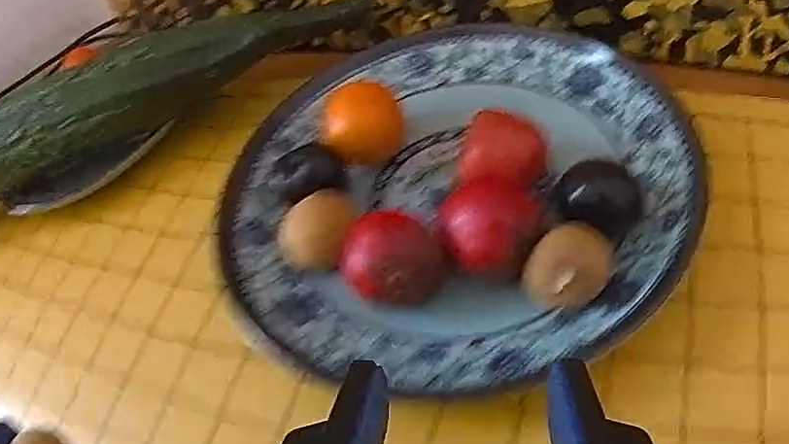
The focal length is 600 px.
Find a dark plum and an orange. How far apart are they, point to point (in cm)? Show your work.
Dark plum: at (310, 174), depth ≈ 20.4 cm
Orange: at (360, 122), depth ≈ 21.5 cm
Difference in the image plane ≈ 2.5 cm
Depth difference = 21.5 − 20.4 = 1.1 cm
Distance = √(difference in the image plane² + depth difference²) = √(2.5² + 1.1²) = 2.7 cm
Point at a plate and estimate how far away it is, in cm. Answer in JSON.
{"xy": [655, 145], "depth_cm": 21.0}
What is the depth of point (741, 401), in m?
0.156
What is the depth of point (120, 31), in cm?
33.6
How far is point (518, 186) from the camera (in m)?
0.182
